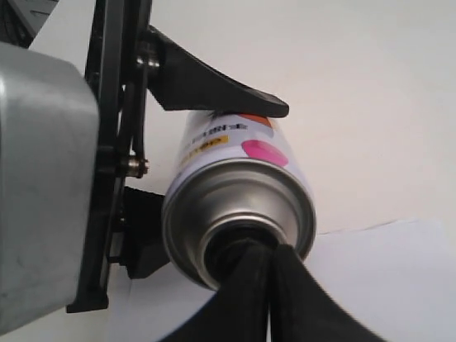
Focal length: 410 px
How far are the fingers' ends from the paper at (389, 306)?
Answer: Something like 16 centimeters.
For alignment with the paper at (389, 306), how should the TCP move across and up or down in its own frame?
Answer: It's 8 centimeters right and 9 centimeters down in the gripper's frame.
